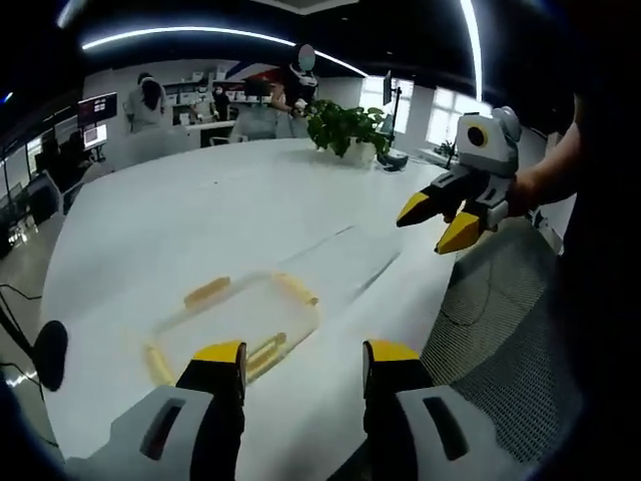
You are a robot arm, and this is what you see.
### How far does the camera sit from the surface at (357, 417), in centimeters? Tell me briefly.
Seen from the camera, the surface at (357, 417) lies at a depth of 13.7 cm.

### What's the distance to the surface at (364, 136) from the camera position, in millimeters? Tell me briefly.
From the lens, the surface at (364, 136) is about 774 mm away.

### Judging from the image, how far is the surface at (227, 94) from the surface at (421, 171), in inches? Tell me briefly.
The 3D distance between the surface at (227, 94) and the surface at (421, 171) comes to 184.5 in.

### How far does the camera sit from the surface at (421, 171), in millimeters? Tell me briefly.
In this image, the depth of the surface at (421, 171) is roughly 1074 mm.

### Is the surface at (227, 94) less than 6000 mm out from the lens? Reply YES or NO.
YES

